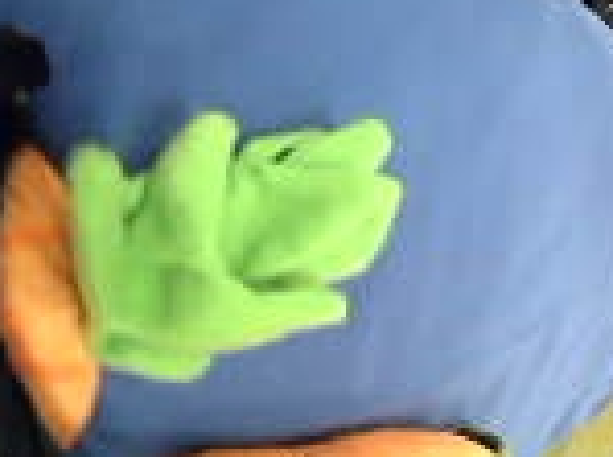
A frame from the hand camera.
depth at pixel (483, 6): 7.9 centimeters.
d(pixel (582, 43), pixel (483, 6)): 7.9 centimeters.
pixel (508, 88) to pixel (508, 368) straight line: 15.4 centimeters.
